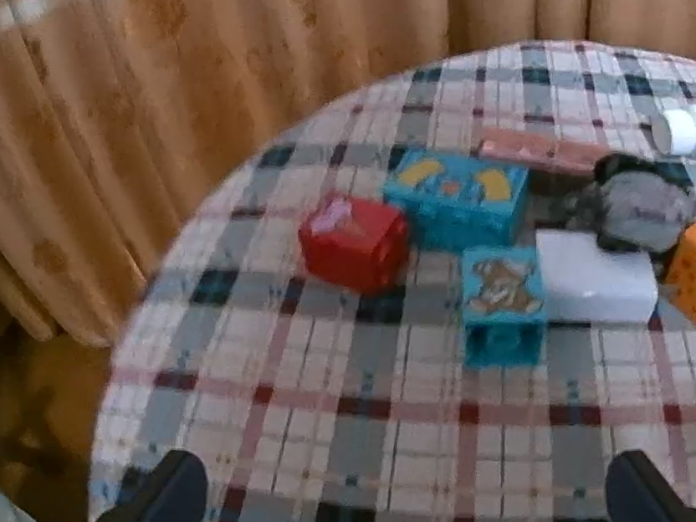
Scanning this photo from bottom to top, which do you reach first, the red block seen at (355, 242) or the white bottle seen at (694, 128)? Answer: the red block
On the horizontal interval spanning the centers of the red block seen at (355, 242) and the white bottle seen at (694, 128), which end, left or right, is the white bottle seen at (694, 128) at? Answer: right
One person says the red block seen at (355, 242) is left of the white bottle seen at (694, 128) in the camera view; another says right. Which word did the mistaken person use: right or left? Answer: right
